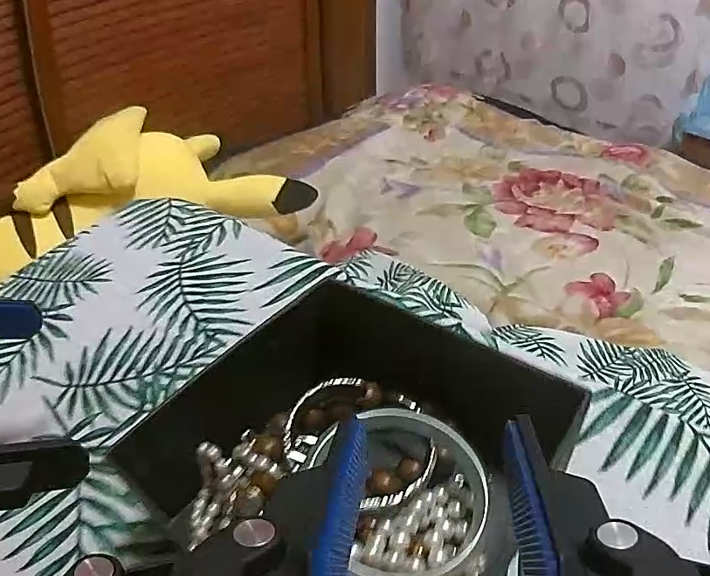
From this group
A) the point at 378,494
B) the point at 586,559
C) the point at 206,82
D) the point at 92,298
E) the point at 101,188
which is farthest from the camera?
the point at 206,82

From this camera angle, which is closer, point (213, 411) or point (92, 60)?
point (213, 411)

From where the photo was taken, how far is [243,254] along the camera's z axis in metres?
0.370

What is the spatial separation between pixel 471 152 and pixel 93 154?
833 mm

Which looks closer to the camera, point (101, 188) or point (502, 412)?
point (502, 412)

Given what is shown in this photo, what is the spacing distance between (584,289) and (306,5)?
37.81 inches

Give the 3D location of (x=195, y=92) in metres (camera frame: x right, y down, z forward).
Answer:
(-0.351, -0.414, 1.066)

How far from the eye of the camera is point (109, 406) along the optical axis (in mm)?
266

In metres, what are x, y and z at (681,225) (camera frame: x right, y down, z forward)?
(0.626, -0.126, 0.900)

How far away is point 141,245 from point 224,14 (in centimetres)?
86.2

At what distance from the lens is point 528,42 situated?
182.0 centimetres

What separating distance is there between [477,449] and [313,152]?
3.106 feet

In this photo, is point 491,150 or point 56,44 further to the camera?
point 491,150

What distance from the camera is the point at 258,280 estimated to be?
0.344m

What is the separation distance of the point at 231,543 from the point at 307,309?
0.532 feet

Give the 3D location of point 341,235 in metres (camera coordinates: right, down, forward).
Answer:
(-0.024, -0.089, 0.906)

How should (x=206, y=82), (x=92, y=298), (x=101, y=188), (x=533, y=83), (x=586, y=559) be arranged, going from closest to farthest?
(x=586, y=559), (x=92, y=298), (x=101, y=188), (x=206, y=82), (x=533, y=83)

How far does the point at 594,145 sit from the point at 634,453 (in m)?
1.158

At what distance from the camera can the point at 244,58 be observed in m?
1.134

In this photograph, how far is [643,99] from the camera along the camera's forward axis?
64.94 inches

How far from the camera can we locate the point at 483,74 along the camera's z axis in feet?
6.608

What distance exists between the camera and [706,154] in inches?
55.49

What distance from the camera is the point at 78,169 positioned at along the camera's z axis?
0.647 m
